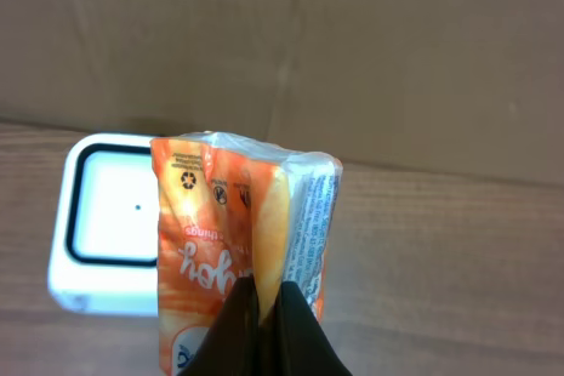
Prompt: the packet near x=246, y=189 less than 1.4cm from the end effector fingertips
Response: no

